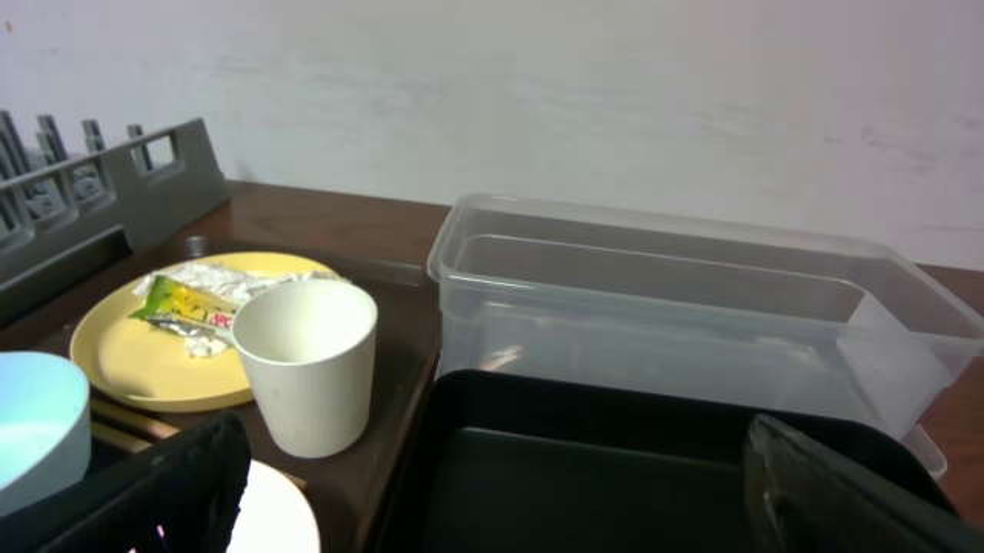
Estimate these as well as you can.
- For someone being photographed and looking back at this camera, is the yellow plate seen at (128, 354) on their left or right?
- right
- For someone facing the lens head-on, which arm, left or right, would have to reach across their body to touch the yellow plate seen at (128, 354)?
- left
